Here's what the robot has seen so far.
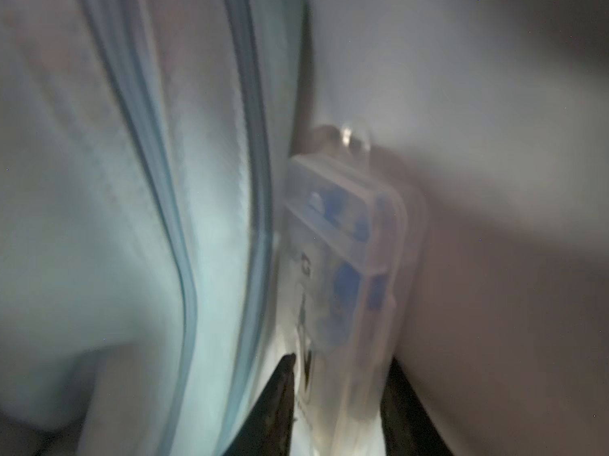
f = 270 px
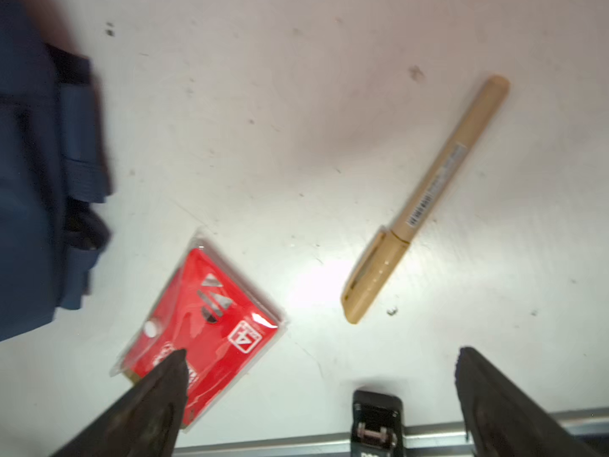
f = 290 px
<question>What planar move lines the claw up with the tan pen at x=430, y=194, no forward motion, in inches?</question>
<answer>right: 2.0 inches / up: 1.0 inches</answer>
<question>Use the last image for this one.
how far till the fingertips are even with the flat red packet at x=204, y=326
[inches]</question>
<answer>3.2 inches</answer>
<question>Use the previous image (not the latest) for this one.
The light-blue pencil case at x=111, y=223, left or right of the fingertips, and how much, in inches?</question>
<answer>left: 2.7 inches</answer>
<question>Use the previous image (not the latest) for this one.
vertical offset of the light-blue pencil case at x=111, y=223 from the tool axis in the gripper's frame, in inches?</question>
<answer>up: 2.0 inches</answer>
